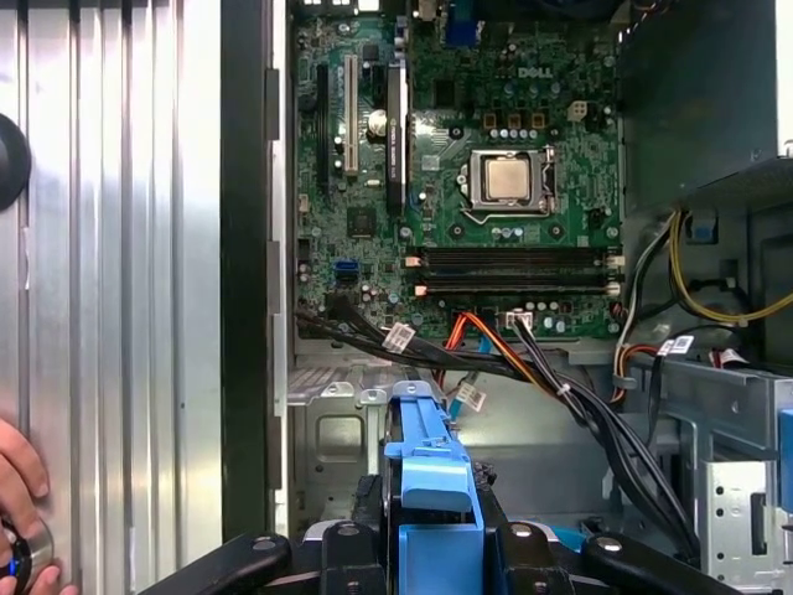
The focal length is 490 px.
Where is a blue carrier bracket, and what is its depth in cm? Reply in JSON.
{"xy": [441, 557], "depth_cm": 11.3}
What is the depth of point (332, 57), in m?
0.37
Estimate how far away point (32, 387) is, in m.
0.37
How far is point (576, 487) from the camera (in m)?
0.39
